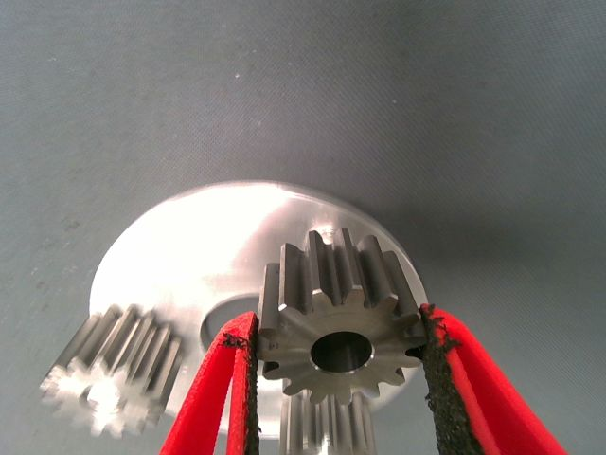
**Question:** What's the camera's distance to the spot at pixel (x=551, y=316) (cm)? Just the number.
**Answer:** 16

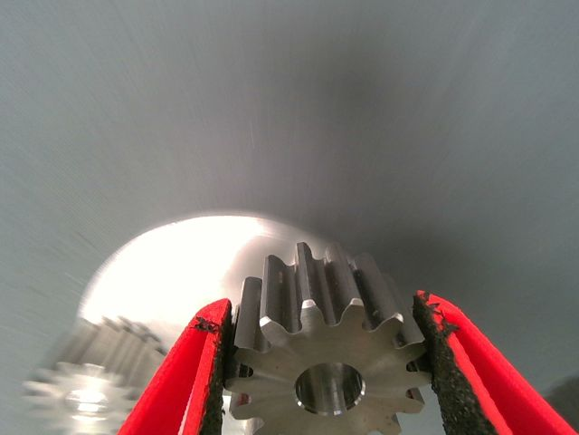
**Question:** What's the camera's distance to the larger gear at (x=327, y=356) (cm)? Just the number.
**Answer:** 8

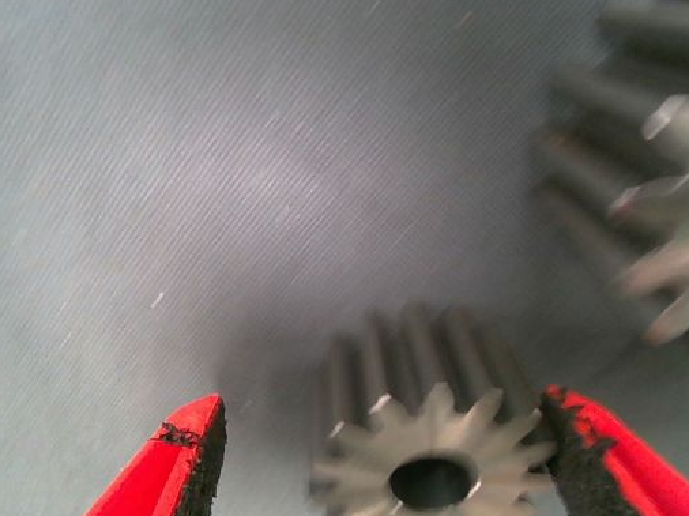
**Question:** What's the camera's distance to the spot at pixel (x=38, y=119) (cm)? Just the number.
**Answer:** 8

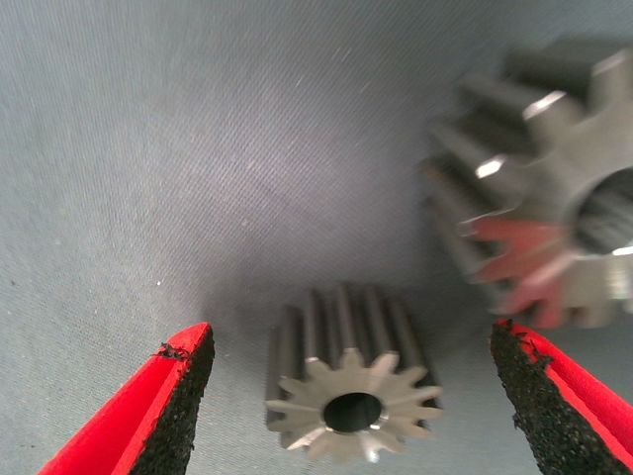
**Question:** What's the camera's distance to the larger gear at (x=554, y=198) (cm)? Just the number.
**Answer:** 6

